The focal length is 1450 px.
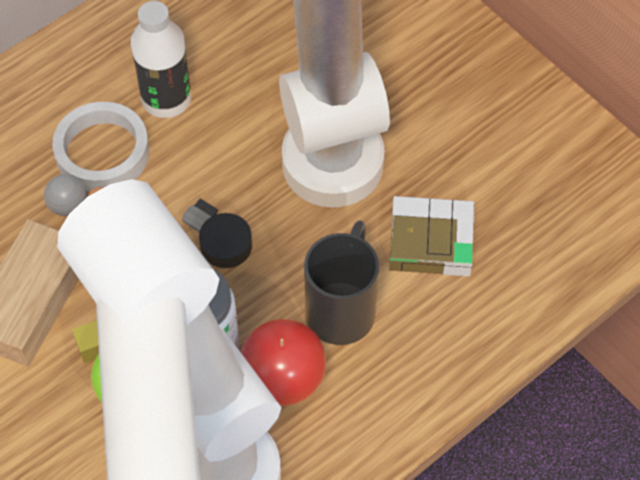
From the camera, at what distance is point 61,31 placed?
160.5cm

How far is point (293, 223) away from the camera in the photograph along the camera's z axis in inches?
58.36

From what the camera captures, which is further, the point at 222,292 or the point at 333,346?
the point at 333,346

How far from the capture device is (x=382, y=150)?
1.488 meters

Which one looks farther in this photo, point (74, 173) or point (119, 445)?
point (74, 173)

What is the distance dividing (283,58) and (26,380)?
456mm

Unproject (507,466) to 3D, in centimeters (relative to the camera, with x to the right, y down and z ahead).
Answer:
(27.2, 32.8, 209.6)

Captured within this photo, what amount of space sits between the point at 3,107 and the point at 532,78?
573 millimetres

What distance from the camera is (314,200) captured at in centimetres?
148.3

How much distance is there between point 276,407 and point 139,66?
46.6 centimetres

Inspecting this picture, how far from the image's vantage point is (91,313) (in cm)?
143.1

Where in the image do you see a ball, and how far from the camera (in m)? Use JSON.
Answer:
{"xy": [64, 194], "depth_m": 1.452}

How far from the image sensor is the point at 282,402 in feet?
4.412

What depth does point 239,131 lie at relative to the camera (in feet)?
5.048

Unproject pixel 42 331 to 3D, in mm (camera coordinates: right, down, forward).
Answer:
(-269, 89, 1402)

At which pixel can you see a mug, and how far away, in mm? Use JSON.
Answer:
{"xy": [341, 276], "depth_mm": 1431}

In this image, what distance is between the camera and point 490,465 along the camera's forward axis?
6.878ft

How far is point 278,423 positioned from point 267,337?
0.092m

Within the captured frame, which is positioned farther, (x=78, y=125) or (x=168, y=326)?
(x=78, y=125)
